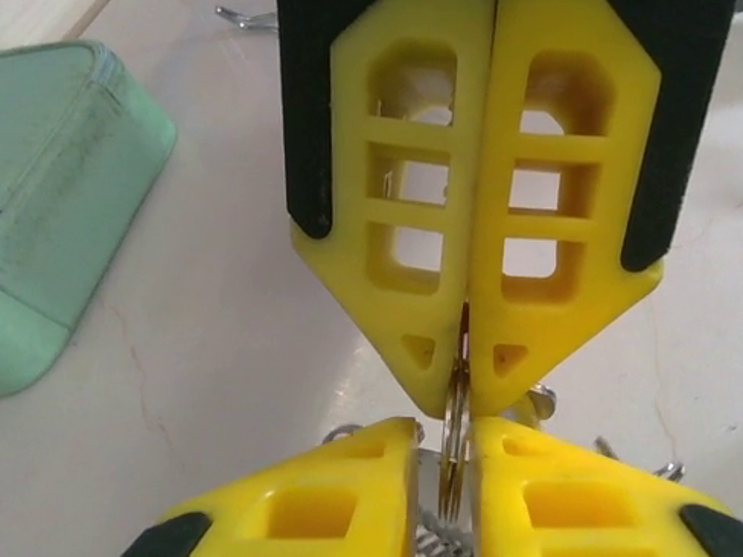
Operator: How far is the mint green case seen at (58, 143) displaced sideways from the gripper fingers (centimeters)?
Robot: left 25.2 cm
Operator: What distance along the pointing axis separates the jaws from the mint green case (centimeters)?
Robot: approximately 30.7 cm
